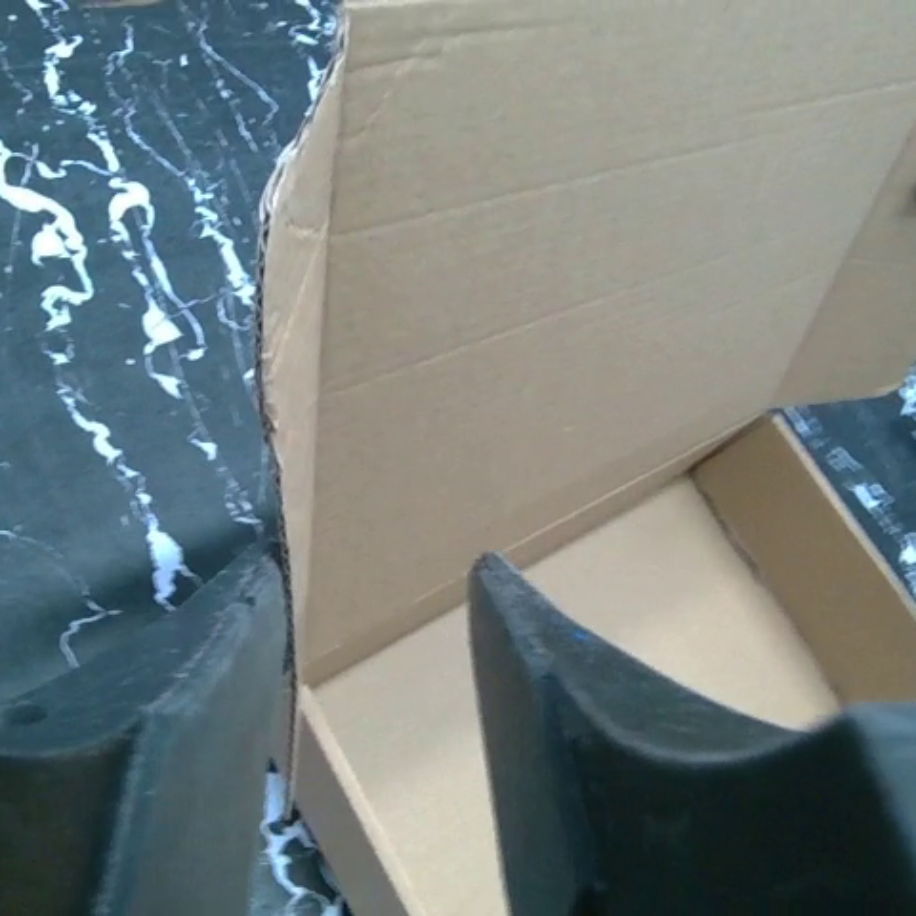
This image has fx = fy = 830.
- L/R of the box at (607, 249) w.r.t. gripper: right
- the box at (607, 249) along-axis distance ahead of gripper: 0.100 m
